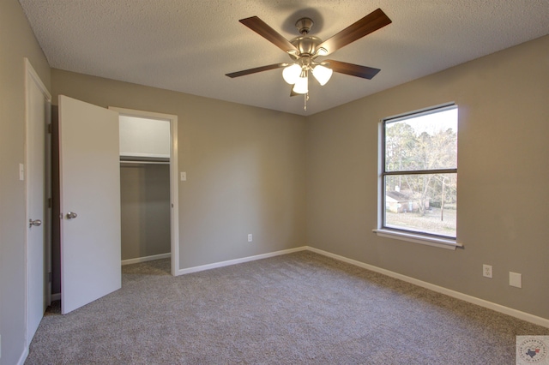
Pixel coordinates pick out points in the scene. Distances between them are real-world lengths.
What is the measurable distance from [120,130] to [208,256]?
7.78 feet

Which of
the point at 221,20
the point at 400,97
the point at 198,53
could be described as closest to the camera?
the point at 221,20

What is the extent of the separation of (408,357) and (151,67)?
136 inches

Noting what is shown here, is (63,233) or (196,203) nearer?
(63,233)

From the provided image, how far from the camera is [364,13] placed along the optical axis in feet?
6.40

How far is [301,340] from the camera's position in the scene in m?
2.04

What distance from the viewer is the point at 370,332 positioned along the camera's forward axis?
2148 mm

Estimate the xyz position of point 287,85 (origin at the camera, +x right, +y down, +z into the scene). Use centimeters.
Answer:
(17, -121, 330)

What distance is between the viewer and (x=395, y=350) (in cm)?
193

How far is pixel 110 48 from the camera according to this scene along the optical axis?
242 centimetres

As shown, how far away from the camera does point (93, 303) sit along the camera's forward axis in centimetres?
269

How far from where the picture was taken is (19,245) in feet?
6.02

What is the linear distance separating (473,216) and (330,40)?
2.25 meters

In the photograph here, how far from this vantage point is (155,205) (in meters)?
4.32

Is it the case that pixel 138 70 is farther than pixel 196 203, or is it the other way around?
pixel 196 203

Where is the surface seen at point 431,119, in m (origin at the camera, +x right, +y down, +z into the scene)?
(1.85, -0.74, 3.11)

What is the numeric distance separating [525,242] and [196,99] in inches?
156

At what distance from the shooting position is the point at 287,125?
459cm

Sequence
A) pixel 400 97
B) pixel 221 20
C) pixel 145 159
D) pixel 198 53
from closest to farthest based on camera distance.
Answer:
1. pixel 221 20
2. pixel 198 53
3. pixel 400 97
4. pixel 145 159

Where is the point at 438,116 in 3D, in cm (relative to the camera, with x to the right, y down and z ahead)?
(188, -76, 304)

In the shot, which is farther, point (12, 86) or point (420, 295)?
point (420, 295)

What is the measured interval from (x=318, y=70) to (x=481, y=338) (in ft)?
7.97

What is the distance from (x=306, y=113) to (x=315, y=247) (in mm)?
2354
